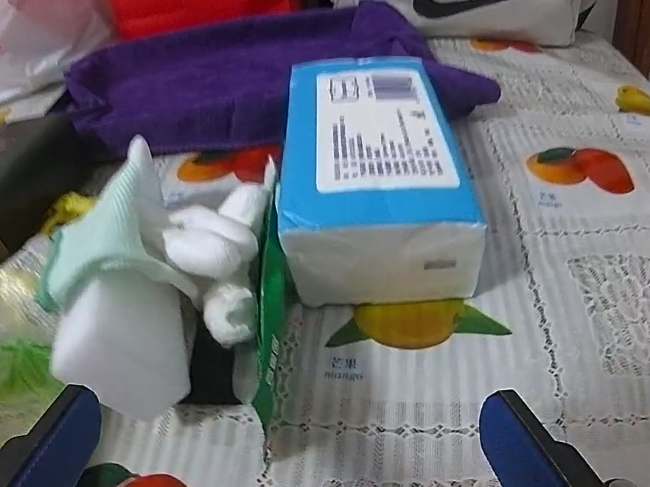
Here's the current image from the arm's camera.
is the blue tissue box at (380, 216) thinner than 30 mm across
(1) Yes
(2) No

2

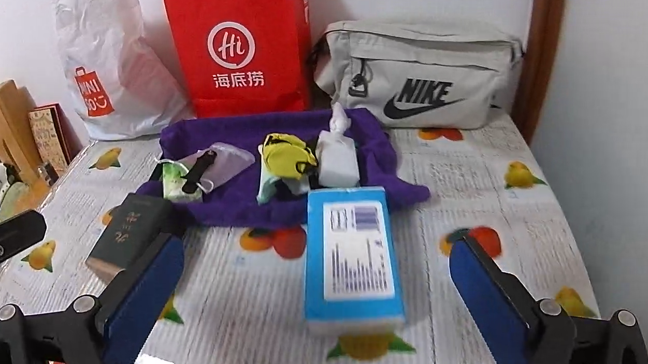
is the blue tissue pack at (352, 278) thinner than 200 mm across
(1) No
(2) Yes

2

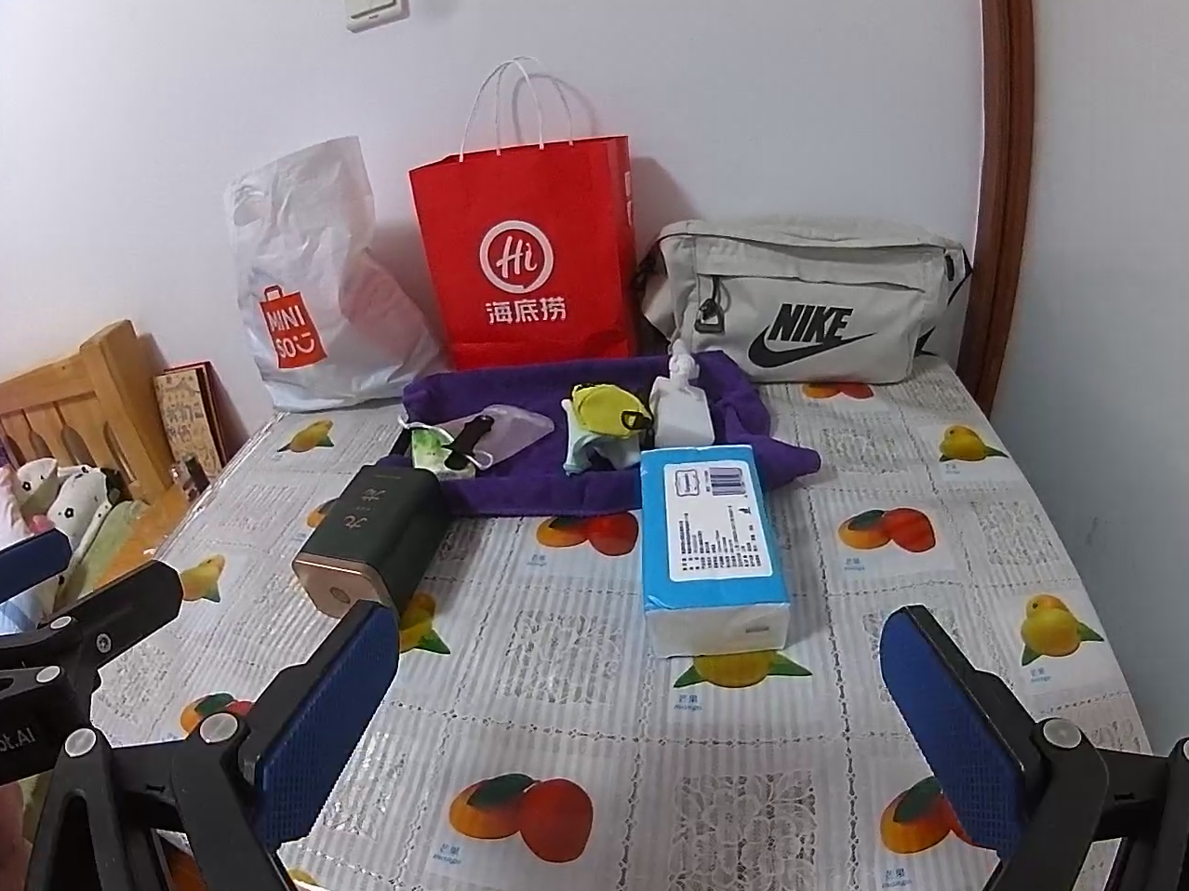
is the blue-and-white tissue pack at (709, 551) thinner than 50 mm across
(1) Yes
(2) No

2

